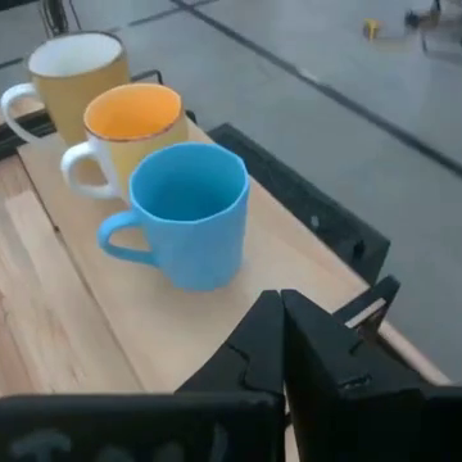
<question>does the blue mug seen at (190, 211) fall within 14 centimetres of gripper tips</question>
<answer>No.</answer>
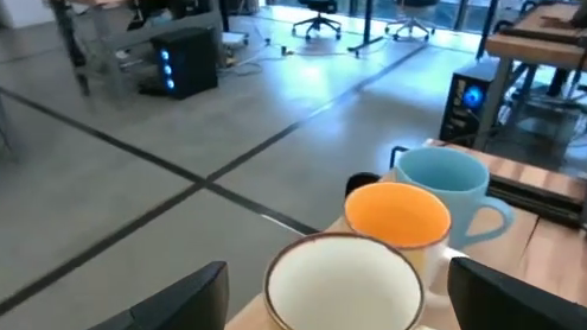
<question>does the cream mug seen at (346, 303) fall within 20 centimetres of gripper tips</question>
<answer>Yes.</answer>
